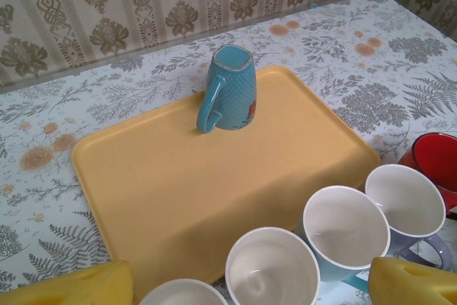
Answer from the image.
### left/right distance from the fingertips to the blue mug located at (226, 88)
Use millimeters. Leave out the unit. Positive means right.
-27

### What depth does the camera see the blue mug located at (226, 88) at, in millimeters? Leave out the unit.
396

